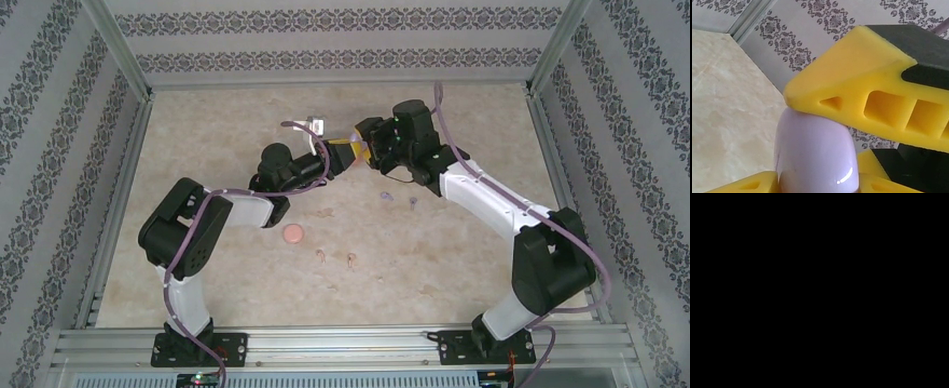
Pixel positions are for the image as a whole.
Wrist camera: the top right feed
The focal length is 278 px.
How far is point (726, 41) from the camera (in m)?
0.648
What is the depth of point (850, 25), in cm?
66.6
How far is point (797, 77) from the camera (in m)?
0.092
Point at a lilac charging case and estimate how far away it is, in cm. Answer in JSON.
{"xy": [813, 184], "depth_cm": 7.3}
